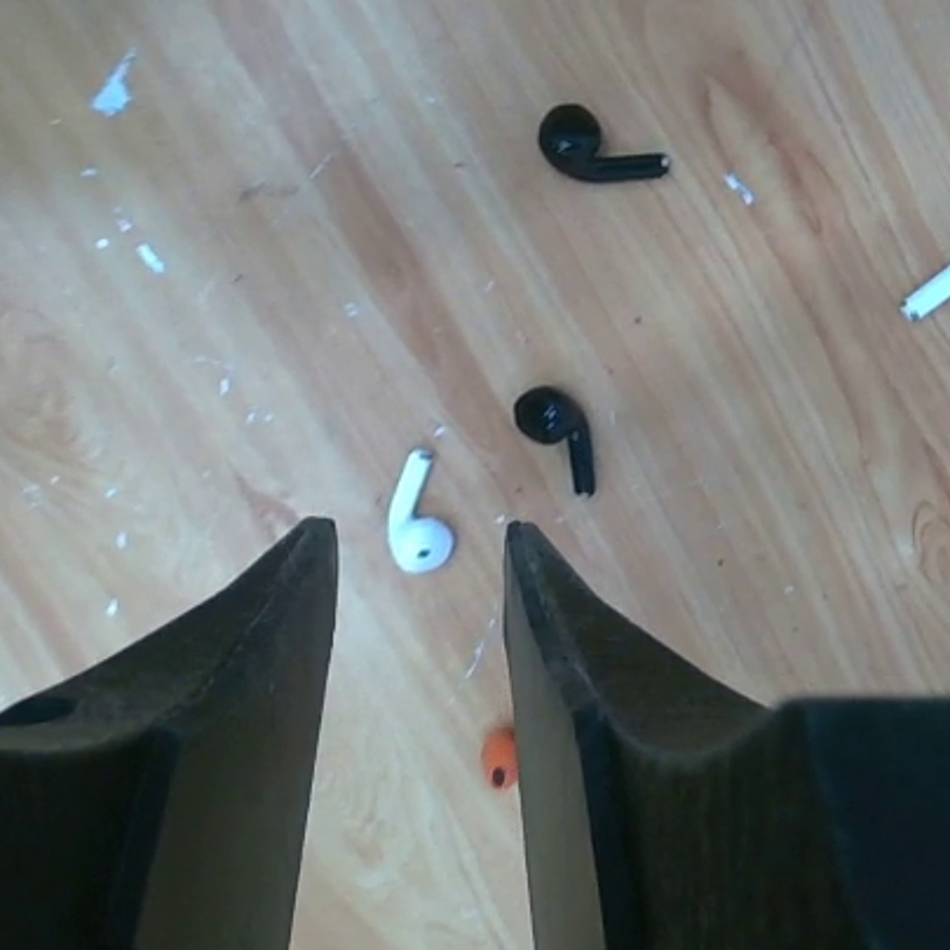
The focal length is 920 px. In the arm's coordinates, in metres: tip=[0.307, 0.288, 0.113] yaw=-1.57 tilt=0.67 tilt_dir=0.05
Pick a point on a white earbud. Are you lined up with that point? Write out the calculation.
White earbud: pixel (421, 543)
Where the gripper would land if it went straight down: (445, 427)
Gap right in the image ≈ -0.006 m
Gap up in the image ≈ -0.030 m
Image right, in the arm's axes = (cos(yaw), sin(yaw)) = (cos(-1.57), sin(-1.57)) = (0.001, -1.000)
Image up, in the arm's axes = (-sin(yaw), cos(yaw)) = (1.000, 0.001)
Move = gap right × image right + gap up × image up = -0.006 × (0.001, -1.000) + (-0.030) × (1.000, 0.001) = (-0.030, 0.006) m
Target = tip + move = (0.307, 0.288) + (-0.030, 0.006) = (0.277, 0.294) m
Distance to move = √((-0.030)² + 0.006²) = 0.031 m
Lined up (within 0.02 m)? 0.031 ≥ 0.02, so no
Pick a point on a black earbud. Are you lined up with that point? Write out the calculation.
Black earbud: pixel (571, 137)
Where the gripper would land if it went straight down: (445, 427)
Gap right in the image ≈ 0.030 m
Gap up in the image ≈ 0.074 m
Image right, in the arm's axes = (cos(yaw), sin(yaw)) = (cos(-1.57), sin(-1.57)) = (0.001, -1.000)
Image up, in the arm's axes = (-sin(yaw), cos(yaw)) = (1.000, 0.001)
Move = gap right × image right + gap up × image up = 0.030 × (0.001, -1.000) + 0.074 × (1.000, 0.001) = (0.074, -0.030) m
Target = tip + move = (0.307, 0.288) + (0.074, -0.030) = (0.381, 0.258) m
Distance to move = √(0.074² + (-0.030)²) = 0.080 m
Lined up (within 0.02 m)? 0.080 ≥ 0.02, so no
